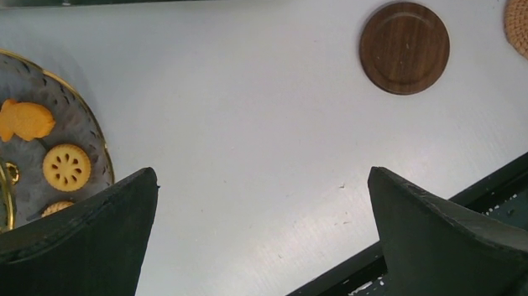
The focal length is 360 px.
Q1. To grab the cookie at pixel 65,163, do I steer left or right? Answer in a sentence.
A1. With respect to the fingers, the cookie at pixel 65,163 is located on the left.

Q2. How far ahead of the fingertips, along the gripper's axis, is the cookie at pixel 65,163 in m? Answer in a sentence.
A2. The cookie at pixel 65,163 lies ahead of the gripper tips, along the gripper axis, by 0.116 m.

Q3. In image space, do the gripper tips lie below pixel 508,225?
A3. No.

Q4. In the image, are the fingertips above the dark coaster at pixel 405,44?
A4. No.

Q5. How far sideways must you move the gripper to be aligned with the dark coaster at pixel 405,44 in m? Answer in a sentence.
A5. To line the gripper up with the dark coaster at pixel 405,44, it needs to move 0.137 m to the right.

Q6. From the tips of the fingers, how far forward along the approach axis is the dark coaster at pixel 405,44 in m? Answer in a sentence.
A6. Along the gripper's pointing direction, the dark coaster at pixel 405,44 lies ahead of the fingertips by 0.209 m.

